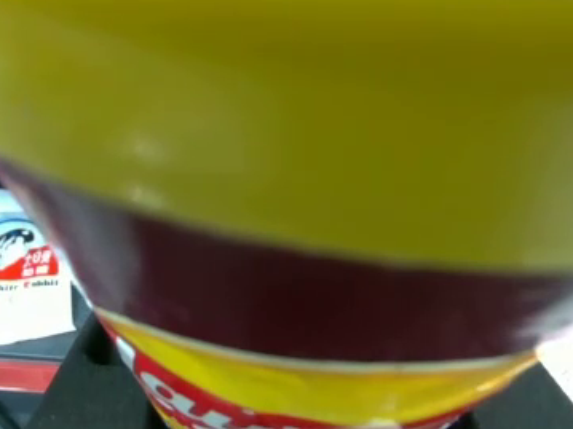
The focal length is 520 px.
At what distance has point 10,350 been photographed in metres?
0.61

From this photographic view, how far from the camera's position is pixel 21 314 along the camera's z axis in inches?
24.33

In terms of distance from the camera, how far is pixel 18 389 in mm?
619

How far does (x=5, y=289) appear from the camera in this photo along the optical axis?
2.053 ft
